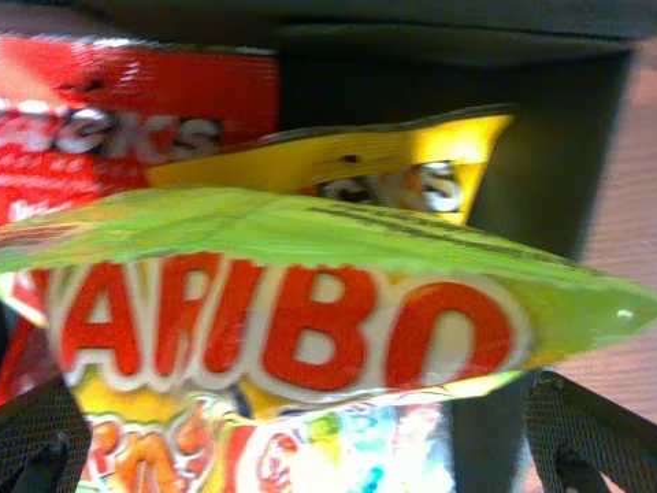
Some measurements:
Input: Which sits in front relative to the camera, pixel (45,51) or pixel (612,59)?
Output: Pixel (612,59).
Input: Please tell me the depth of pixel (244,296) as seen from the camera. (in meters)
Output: 0.098m.
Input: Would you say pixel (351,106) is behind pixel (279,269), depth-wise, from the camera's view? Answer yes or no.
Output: Yes.
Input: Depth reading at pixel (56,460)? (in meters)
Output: 0.081m.
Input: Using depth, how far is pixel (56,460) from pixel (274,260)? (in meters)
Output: 0.057m.
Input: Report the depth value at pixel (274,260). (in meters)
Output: 0.098m.
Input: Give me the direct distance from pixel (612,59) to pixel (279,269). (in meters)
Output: 0.088m.
